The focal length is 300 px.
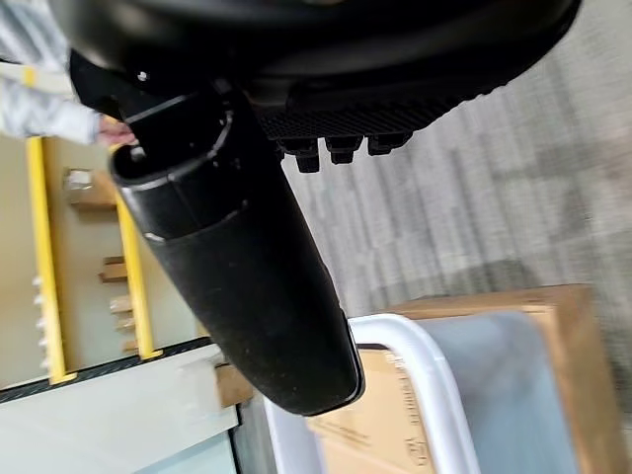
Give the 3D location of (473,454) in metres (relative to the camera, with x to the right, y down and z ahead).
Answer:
(0.138, 0.181, 0.260)

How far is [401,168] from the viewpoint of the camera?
82.8 cm

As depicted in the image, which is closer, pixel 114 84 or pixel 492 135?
pixel 114 84

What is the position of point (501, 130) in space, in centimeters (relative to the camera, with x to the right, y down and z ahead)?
(37.8, -23.7, 60.6)

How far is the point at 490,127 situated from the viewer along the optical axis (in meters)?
0.622

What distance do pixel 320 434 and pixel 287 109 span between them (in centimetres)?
56.8

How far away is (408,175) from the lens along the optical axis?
81.1 centimetres

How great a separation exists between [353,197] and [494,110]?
18.70 inches

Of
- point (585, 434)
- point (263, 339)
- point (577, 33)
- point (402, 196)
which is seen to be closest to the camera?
point (263, 339)

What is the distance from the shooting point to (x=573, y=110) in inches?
20.05

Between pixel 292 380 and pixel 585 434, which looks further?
pixel 585 434

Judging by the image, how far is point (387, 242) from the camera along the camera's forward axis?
2.928ft

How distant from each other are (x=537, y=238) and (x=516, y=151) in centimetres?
17.5

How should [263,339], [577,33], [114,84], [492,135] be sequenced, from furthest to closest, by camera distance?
[492,135] > [577,33] > [263,339] > [114,84]

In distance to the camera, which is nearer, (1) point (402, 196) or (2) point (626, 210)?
(2) point (626, 210)

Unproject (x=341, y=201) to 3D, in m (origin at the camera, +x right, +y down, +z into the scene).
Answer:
(0.093, -0.162, 1.067)

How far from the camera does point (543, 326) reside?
44.5cm

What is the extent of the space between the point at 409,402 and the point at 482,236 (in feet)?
1.484

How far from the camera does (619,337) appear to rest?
48.1 cm

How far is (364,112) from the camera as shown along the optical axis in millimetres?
68

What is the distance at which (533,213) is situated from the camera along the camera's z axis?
57.2 cm
